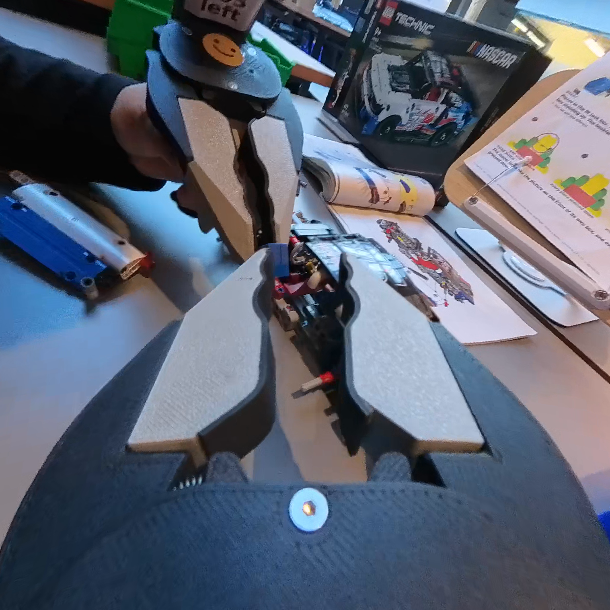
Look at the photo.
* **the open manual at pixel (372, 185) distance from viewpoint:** 0.451 metres
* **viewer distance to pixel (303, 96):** 0.943 metres
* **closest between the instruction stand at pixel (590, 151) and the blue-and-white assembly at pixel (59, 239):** The blue-and-white assembly
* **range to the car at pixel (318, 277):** 0.226 metres
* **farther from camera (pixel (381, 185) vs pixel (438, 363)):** Pixel (381, 185)
